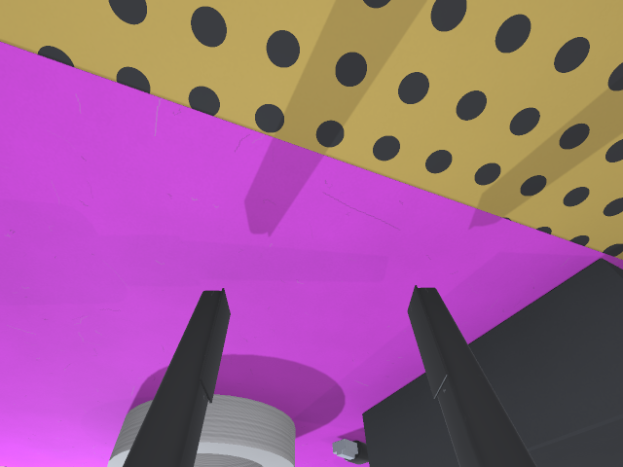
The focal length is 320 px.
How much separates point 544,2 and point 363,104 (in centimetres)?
4.2

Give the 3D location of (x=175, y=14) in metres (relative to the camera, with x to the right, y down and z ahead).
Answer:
(-0.029, -0.046, 0.068)

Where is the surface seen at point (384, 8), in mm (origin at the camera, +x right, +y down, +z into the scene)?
(15, -48, 69)

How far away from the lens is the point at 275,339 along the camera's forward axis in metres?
0.150

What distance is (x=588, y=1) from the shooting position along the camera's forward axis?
2.73 inches

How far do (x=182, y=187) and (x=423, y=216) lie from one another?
7.6 cm

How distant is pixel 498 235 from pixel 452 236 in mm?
16

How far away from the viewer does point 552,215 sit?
0.352 feet

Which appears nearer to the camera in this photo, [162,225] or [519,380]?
[162,225]

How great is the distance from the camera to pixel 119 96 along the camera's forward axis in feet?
0.258

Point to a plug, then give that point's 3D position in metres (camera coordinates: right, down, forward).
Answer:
[351, 450], at (0.029, 0.155, 0.230)

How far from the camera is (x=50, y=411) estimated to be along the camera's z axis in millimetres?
193

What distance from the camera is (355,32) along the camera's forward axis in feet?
0.235

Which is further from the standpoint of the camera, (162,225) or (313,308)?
(313,308)

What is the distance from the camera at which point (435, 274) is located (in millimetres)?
124

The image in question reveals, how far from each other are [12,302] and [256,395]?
0.408 feet

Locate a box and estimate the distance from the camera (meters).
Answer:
(534, 381), 0.125 meters

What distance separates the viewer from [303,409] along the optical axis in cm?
20.2

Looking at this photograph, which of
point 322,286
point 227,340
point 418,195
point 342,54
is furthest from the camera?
point 227,340
